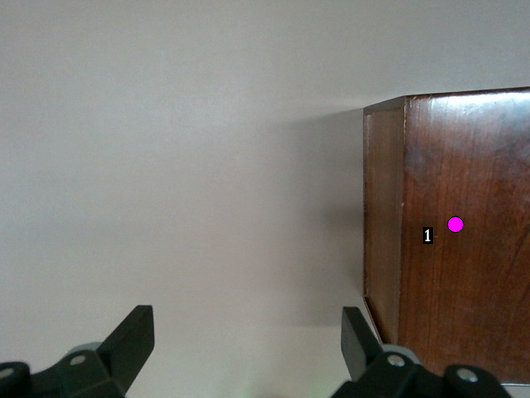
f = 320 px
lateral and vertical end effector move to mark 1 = Right: 215 mm; up: 22 mm.
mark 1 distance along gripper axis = 186 mm.
